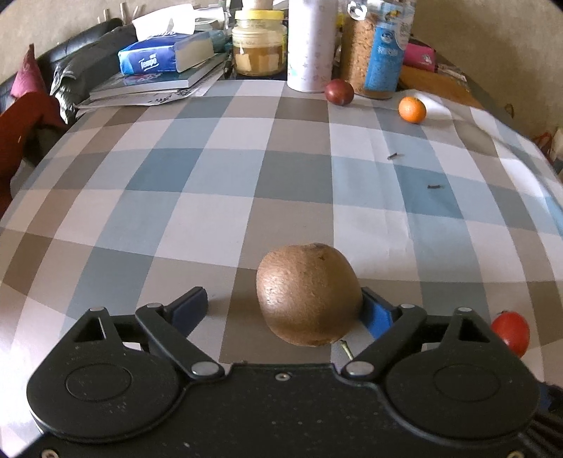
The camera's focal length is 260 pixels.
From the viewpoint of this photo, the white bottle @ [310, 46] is 11.0 in away.
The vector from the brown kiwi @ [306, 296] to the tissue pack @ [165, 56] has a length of 16.7 in.
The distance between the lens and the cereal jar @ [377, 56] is 10.8 in.
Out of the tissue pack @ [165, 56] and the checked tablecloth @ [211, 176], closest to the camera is the checked tablecloth.
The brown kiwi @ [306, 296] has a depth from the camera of 4.5 in.
